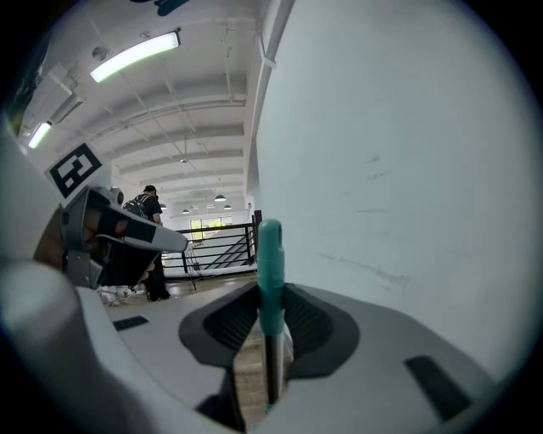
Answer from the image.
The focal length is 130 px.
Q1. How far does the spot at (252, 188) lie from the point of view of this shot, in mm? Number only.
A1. 3881

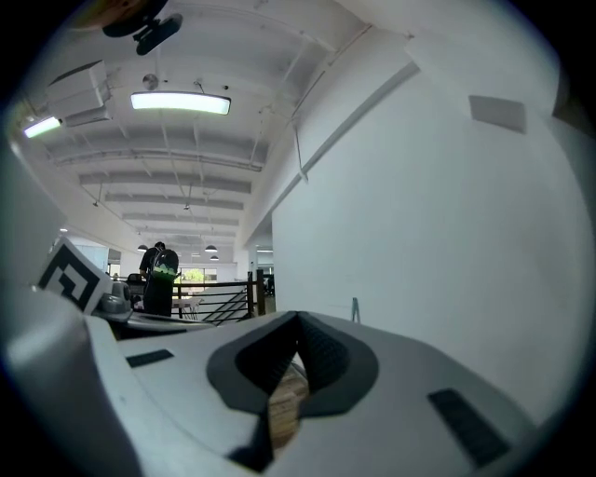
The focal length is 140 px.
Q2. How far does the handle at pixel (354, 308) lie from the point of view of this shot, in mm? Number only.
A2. 772

